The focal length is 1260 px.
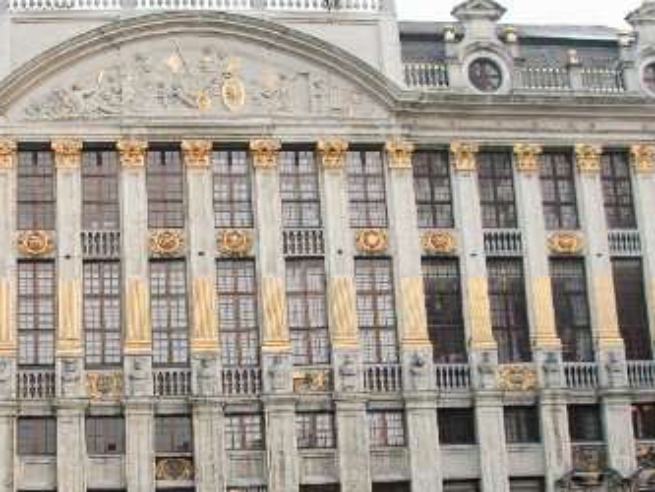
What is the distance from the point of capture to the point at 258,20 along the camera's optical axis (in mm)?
44170

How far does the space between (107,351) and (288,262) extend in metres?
6.87

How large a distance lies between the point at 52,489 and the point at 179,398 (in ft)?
16.5

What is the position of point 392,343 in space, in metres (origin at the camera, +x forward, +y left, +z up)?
(42.93, -2.15, -3.28)

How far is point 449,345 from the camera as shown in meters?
43.4

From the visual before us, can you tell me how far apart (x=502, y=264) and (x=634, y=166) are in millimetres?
6146

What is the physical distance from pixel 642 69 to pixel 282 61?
13.4m

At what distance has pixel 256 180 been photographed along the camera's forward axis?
4332 cm

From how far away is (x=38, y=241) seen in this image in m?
41.5

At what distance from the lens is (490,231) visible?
147 ft

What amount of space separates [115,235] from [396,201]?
971 cm

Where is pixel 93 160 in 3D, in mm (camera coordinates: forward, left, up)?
(43004, 8015, 2958)

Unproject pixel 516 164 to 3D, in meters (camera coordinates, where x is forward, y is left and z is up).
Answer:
(45.60, -6.50, 2.81)

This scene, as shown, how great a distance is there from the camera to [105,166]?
1693 inches

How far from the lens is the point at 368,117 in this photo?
44.7m

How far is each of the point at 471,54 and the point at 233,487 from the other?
1787 centimetres

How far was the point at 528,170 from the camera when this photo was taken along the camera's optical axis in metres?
45.5

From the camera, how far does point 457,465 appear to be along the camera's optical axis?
137ft
